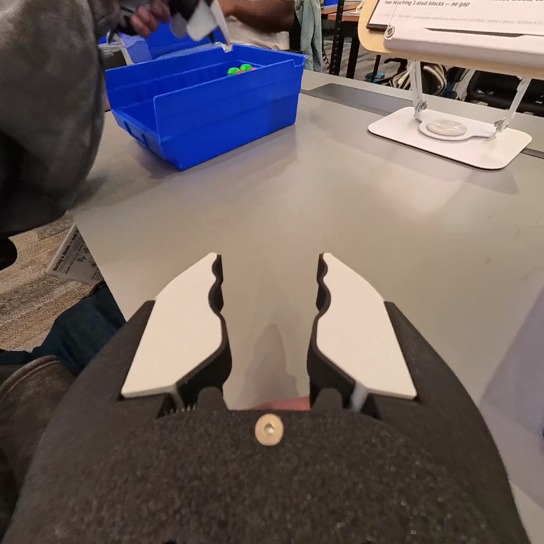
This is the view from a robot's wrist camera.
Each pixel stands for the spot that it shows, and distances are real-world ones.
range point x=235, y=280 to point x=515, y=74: 39.4 cm.
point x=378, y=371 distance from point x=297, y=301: 14.9 cm.
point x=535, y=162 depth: 34.3 cm.
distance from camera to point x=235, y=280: 23.3 cm.
